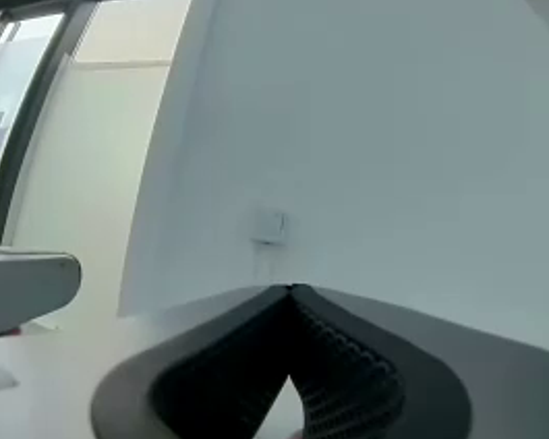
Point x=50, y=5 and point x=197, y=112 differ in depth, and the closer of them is point x=197, y=112.
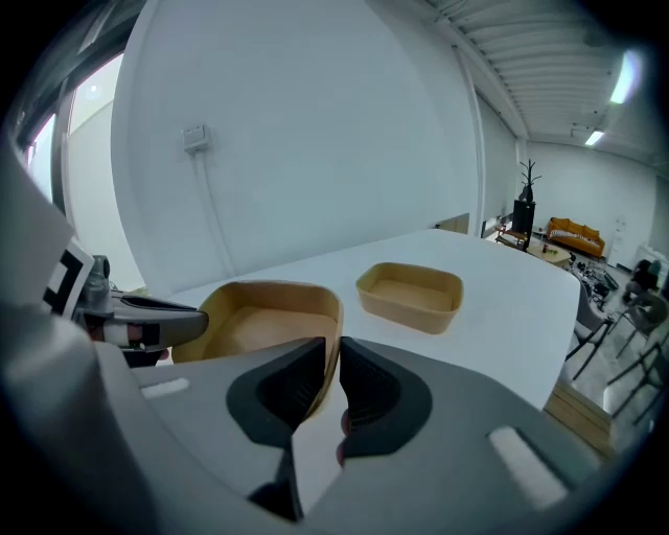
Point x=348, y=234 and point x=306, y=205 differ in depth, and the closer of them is point x=306, y=205.
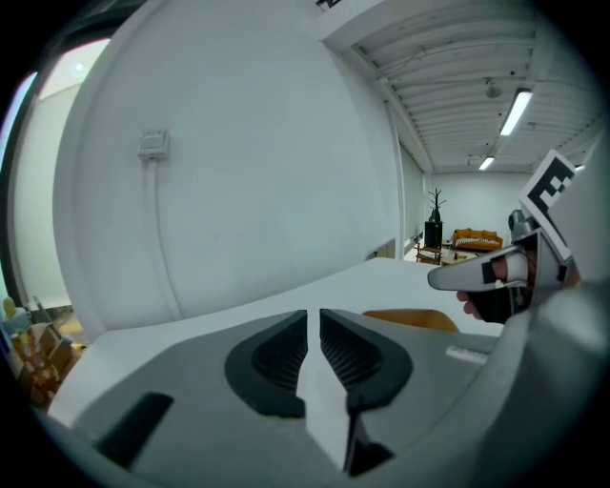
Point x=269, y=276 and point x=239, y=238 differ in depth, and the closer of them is point x=239, y=238.
